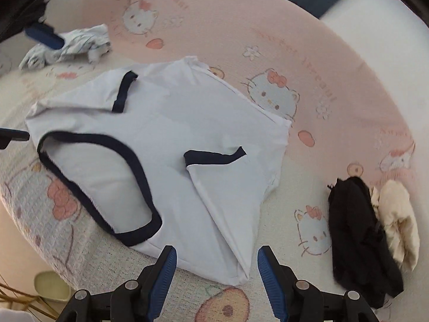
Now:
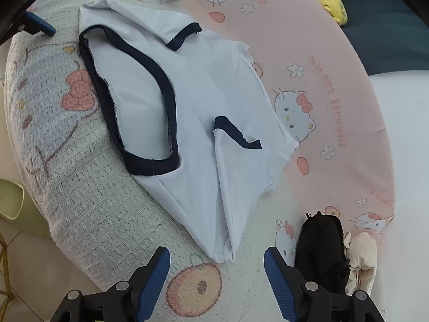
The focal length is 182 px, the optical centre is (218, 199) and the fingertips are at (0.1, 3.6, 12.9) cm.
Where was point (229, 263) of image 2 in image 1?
[247, 281]
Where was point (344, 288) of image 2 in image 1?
[387, 249]
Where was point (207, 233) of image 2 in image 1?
[214, 264]
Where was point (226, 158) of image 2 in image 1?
[209, 186]
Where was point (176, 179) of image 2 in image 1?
[162, 235]
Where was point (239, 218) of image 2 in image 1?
[244, 234]
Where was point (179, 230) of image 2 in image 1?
[187, 273]
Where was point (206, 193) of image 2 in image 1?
[201, 229]
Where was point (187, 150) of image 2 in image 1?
[167, 201]
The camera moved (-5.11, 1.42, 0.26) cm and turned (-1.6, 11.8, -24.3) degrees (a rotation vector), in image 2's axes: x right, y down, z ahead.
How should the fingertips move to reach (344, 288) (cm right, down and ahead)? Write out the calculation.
In image 1: (387, 249)
Lens distortion: too large to triangulate
Depth ≈ 22.8 cm
Right of the camera ≈ 21.7 cm
Down from the camera ≈ 15.2 cm
Offset = (right, down, depth) - fingertips = (21.7, 15.2, 22.8) - (0.1, 3.6, 12.9) = (21.6, 11.6, 9.9) cm
If I closed now, would that point be between the fingertips? no
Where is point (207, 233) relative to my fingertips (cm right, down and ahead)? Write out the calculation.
In image 1: (214, 264)
Lens distortion: small
Without the rotation = (214, 264) rotated by (1.6, -11.8, 24.3) degrees = (151, 245)
Disparity in x = 151 - 207 = -56 px
Pixels from centre = 151 - 218 = -67 px
Depth = (focal length × move right - pixels from centre × move ahead) / disparity = (182 × (-5.11) - (-67) × 0.26) / (-56) = (-930.02 - (-17.42)) / (-56) = -912.6 / (-56) = 16.3 cm
Right of the camera = (x - centre x) × depth / focal length = (207 - 218) × 16.3 / 182 = -1.0 cm
Down from the camera = (y - centre y) × depth / focal length = (233 - 199) × 16.3 / 182 = 3.0 cm
Offset = (right, down, depth) - fingertips = (-1.0, 3.0, 16.3) - (0.1, 3.6, 12.9) = (-1.1, -0.6, 3.4) cm
If I closed now, would that point be between the fingertips? no
